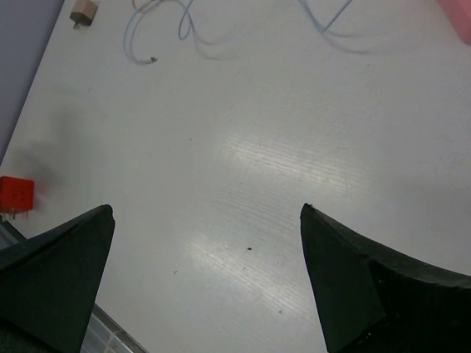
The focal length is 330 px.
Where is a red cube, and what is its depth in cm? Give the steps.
Pixel: (9, 194)
Edges: (9, 212), (11, 177)
Span in pixels = √((11 - 9)² + (212 - 177)²) = 35 px
Real span ≈ 6.7 cm
Distance = focal length × real span / span in pixels = 330 × 6.7 / 35 = 63.2 cm
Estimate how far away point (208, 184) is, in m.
0.426
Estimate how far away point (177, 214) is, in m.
0.443
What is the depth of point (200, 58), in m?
0.478
